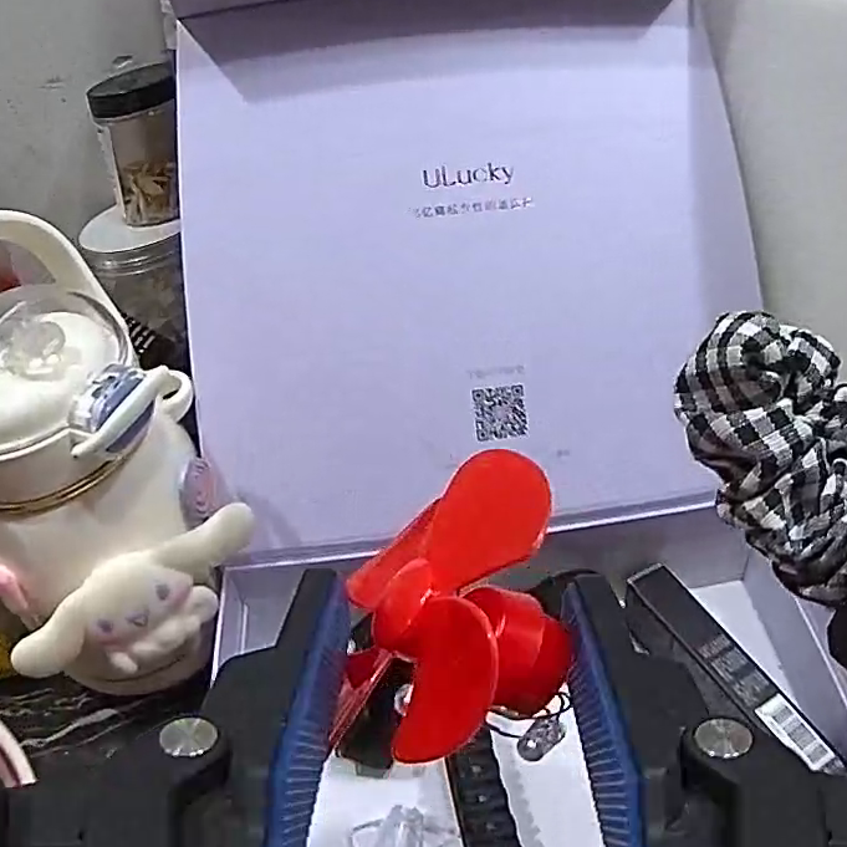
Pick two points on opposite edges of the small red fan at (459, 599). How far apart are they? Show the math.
True size: about 4.6 cm
Opposite edges: (446, 755), (472, 456)
Size in the image = sqrt((472 - 446)^2 + (755 - 456)^2) = 300 px
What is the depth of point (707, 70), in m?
0.29
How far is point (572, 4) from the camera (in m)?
0.29
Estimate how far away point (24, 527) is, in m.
0.22
